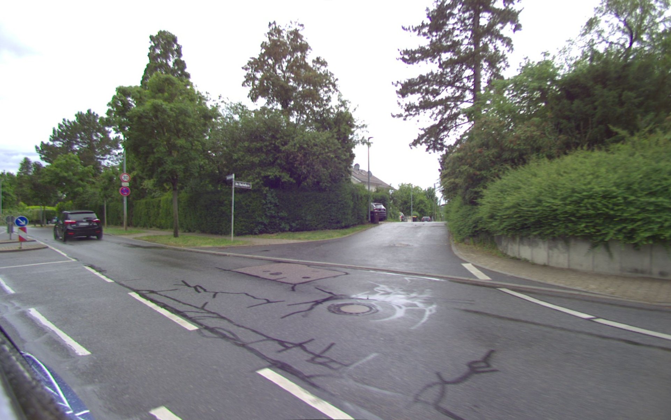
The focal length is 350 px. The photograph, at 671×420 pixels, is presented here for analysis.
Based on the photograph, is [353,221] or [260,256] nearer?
[260,256]

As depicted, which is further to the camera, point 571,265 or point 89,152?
point 89,152

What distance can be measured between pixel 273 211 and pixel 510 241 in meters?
11.6

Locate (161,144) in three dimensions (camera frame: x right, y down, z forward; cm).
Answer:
(-775, -288, 1601)

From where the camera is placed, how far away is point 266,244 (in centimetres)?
1460

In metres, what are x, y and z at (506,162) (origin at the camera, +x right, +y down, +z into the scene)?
(6.51, -1.64, 12.84)

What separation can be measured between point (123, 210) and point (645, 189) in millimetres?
34322

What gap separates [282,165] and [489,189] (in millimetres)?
10856

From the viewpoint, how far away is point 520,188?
10214mm

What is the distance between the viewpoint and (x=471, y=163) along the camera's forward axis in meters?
12.8

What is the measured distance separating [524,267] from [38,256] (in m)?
15.5

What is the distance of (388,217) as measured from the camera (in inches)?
1286

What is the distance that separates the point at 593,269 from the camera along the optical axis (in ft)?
26.0

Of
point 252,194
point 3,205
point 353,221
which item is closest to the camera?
point 252,194

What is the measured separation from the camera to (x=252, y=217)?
1807cm

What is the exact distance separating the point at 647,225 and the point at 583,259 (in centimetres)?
140

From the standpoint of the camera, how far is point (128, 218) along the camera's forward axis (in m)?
30.4

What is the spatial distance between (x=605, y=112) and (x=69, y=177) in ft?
126

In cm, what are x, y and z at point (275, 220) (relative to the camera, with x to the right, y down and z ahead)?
(-289, 61, 1856)

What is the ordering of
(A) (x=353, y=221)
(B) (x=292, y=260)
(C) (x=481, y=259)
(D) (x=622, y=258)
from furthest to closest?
(A) (x=353, y=221) → (B) (x=292, y=260) → (C) (x=481, y=259) → (D) (x=622, y=258)

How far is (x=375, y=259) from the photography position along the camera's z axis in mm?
10463

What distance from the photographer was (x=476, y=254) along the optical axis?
34.5 feet

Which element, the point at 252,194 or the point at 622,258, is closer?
the point at 622,258
